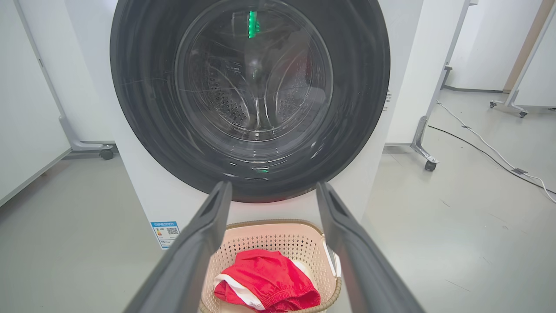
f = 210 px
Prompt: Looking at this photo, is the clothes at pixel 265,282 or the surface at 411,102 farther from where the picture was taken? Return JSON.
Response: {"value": "surface at 411,102"}

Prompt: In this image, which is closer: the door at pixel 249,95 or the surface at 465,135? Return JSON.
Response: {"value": "door at pixel 249,95"}

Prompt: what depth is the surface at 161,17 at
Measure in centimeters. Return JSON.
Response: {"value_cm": 31.4}

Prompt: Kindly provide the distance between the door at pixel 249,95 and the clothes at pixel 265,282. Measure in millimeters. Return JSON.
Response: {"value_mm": 388}

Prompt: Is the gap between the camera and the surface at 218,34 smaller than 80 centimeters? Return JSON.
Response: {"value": true}

